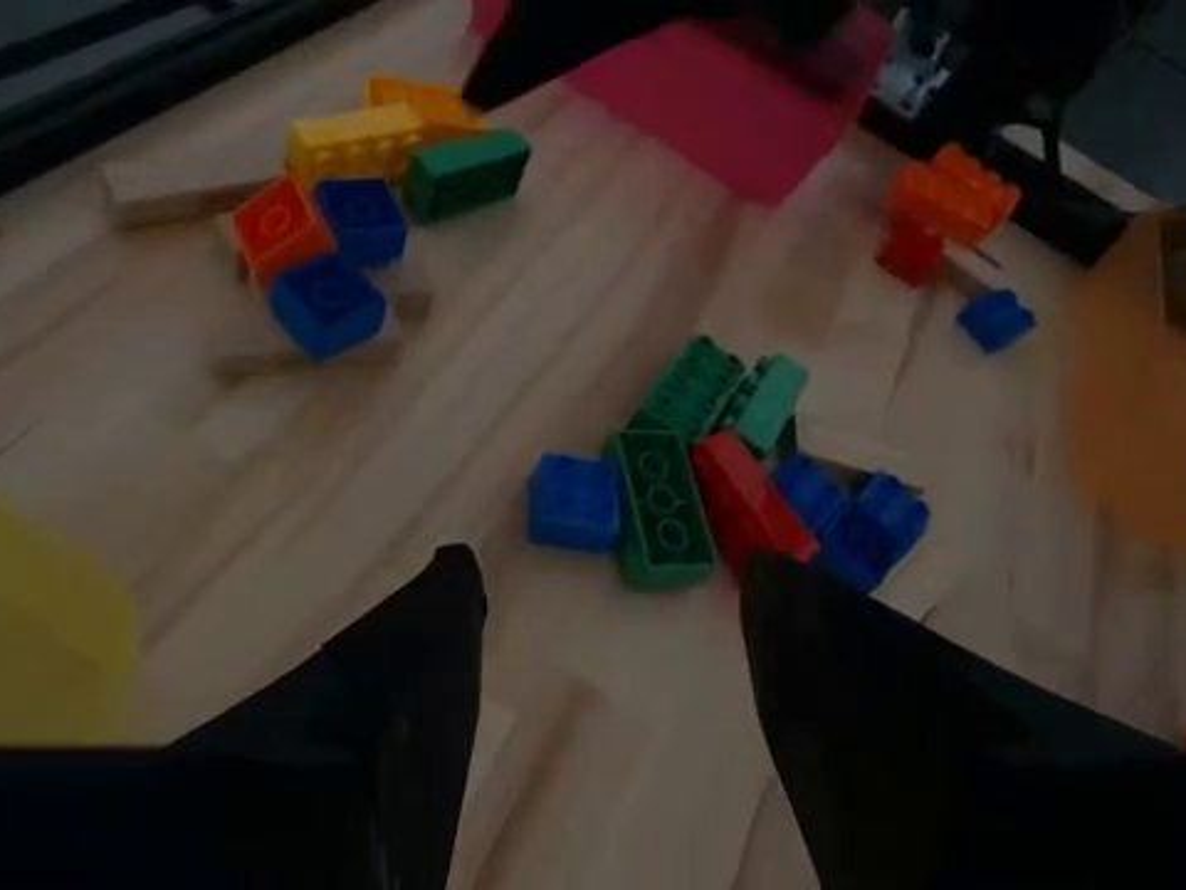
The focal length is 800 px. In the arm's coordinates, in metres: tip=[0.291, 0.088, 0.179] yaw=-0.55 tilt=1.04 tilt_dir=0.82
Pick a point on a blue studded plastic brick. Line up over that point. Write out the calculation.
Blue studded plastic brick: pixel (369, 223)
Going straight down, the gripper lands at: (391, 858)
Gap right in the picture ≈ -0.046 m
Gap up in the picture ≈ 0.231 m
Picture right, in the arm's axes = (cos(yaw), sin(yaw)) = (cos(-0.55), sin(-0.55)) = (0.853, -0.523)
Picture up, in the arm's axes = (-sin(yaw), cos(yaw)) = (0.523, 0.853)
Move = gap right × picture right + gap up × picture up = -0.046 × (0.853, -0.523) + 0.231 × (0.523, 0.853) = (0.082, 0.221) m
New position = tip + move = (0.291, 0.088) + (0.082, 0.221) = (0.373, 0.309) m
Distance to move = √(0.082² + 0.221²) = 0.236 m
Lined up before the move (within 0.02 m)? 0.236 ≥ 0.02, so no
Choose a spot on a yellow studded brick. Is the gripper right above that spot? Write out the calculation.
Yellow studded brick: pixel (357, 144)
Going straight down, the gripper lands at: (391, 858)
Gap right in the picture ≈ -0.059 m
Gap up in the picture ≈ 0.290 m
Picture right, in the arm's axes = (cos(yaw), sin(yaw)) = (cos(-0.55), sin(-0.55)) = (0.853, -0.523)
Picture up, in the arm's axes = (-sin(yaw), cos(yaw)) = (0.523, 0.853)
Move = gap right × picture right + gap up × picture up = -0.059 × (0.853, -0.523) + 0.290 × (0.523, 0.853) = (0.101, 0.278) m
New position = tip + move = (0.291, 0.088) + (0.101, 0.278) = (0.392, 0.366) m
Distance to move = √(0.101² + 0.278²) = 0.296 m
Lined up (within 0.02 m)? 0.296 ≥ 0.02, so no
